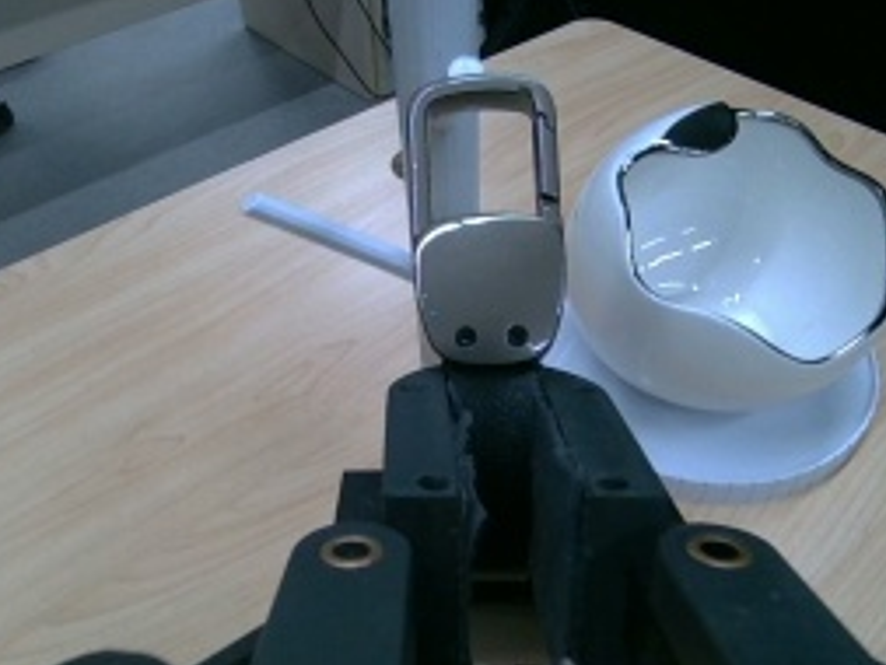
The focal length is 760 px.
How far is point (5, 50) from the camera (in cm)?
124.8
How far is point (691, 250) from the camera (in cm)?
36.7
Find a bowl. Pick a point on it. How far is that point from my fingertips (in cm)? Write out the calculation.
Where the fingertips would meet: pixel (478, 439), depth ~ 11.4 cm
Bowl: pixel (730, 229), depth ~ 36.3 cm
Ahead = object depth - fingertip depth = 36.3 - 11.4 = 24.9 cm
Right of the fingertips ~ 14.2 cm
Down from the fingertips ~ -8.4 cm
Distance = sqrt(ahead**2 + right**2 + down**2) = sqrt(24.9**2 + 14.2**2 + (-8.4)**2) = 29.9 cm
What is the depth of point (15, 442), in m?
0.363
